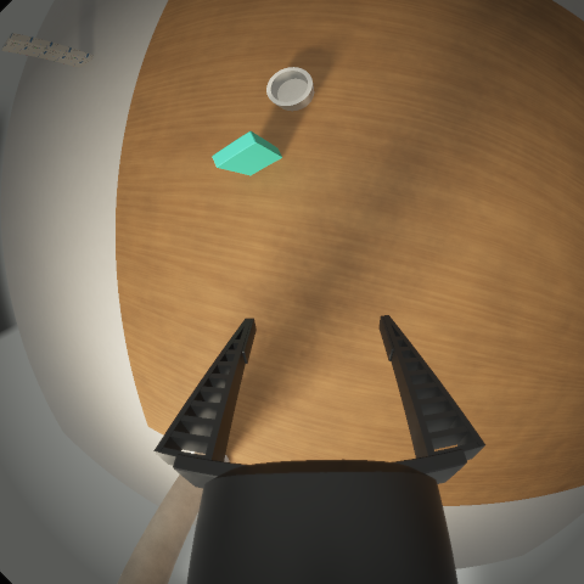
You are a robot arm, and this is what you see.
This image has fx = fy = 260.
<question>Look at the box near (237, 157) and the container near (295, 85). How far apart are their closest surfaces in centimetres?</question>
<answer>5 cm</answer>
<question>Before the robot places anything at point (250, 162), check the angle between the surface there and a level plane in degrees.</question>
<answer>90 deg</answer>
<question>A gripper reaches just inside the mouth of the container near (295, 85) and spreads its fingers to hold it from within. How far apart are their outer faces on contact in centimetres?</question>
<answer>4 cm</answer>
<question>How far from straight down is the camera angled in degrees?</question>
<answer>24 deg</answer>
